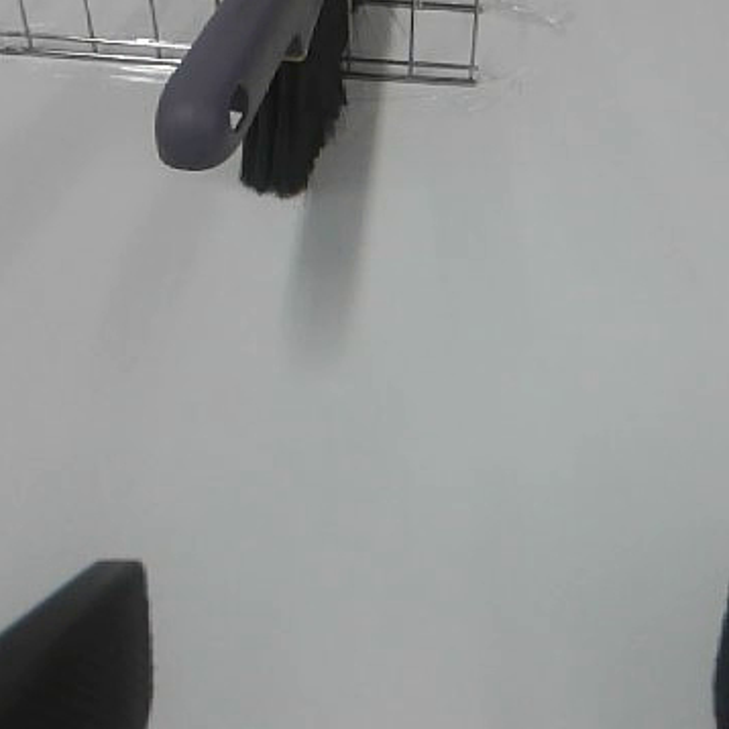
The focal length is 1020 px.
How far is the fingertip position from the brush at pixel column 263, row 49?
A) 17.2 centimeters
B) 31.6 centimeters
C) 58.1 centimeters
B)
